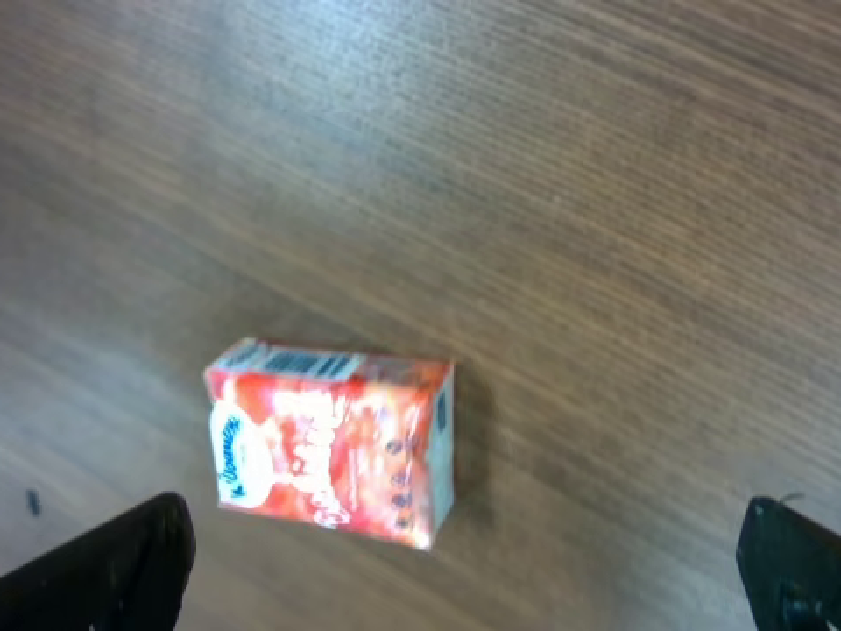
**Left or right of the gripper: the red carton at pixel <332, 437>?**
Should be left.

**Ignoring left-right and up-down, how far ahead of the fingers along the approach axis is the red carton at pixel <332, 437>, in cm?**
About 6.0 centimetres along the axis.

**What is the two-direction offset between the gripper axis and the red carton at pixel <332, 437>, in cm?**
You'd move 3.8 centimetres left and 2.7 centimetres down.

